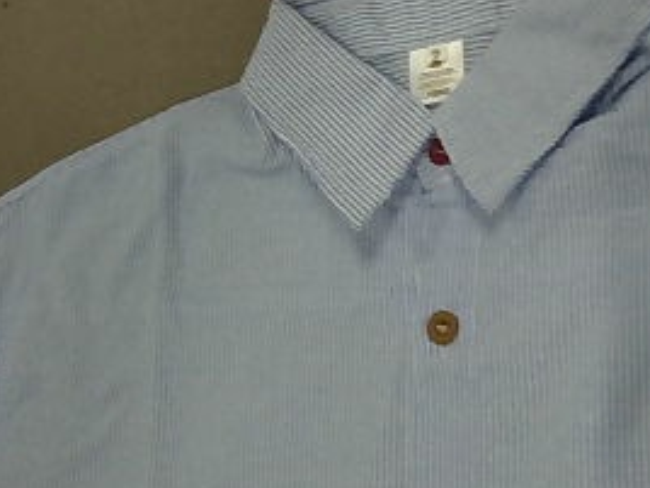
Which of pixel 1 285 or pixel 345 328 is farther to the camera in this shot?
pixel 1 285

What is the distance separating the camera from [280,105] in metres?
0.480

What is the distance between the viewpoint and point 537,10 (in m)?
0.420

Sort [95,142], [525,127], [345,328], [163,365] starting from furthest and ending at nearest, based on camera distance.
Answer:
[95,142] → [163,365] → [345,328] → [525,127]

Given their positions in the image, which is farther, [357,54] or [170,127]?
[170,127]

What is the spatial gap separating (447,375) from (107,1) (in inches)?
10.90

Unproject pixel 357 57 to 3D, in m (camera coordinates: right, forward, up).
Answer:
(0.014, 0.472, 0.079)

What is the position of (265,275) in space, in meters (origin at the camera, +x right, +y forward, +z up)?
(-0.025, 0.480, -0.013)

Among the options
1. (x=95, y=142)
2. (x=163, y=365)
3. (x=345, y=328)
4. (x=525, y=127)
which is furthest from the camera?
(x=95, y=142)

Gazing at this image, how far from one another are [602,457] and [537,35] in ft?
0.518

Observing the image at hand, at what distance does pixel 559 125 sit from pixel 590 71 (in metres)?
0.022

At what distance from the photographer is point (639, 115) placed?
1.295ft

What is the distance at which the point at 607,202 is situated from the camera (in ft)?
1.294

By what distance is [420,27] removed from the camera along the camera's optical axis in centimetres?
45.7

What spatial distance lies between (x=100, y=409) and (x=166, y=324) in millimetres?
52

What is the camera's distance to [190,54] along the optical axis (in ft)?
1.749

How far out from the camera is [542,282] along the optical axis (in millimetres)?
405

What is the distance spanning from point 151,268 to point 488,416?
186mm

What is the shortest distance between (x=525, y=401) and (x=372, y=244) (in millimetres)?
94

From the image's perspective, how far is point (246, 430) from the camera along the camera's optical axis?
46.8cm

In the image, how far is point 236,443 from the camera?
1.544 feet

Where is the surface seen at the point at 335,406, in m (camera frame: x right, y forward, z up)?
(0.005, 0.444, -0.064)
